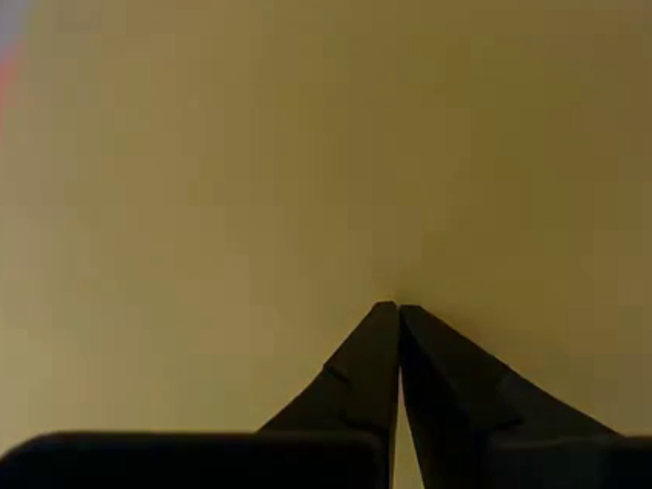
**Tell me the distance from the viewpoint to the yellow sheet at (472, 129).**
About 0.096 metres.

**Report the depth value at the spot at (97, 229).**
About 0.120 metres.

**Depth to the spot at (405, 289), please.**
About 0.102 metres.

**Find the depth of the spot at (454, 359).**
About 0.077 metres.

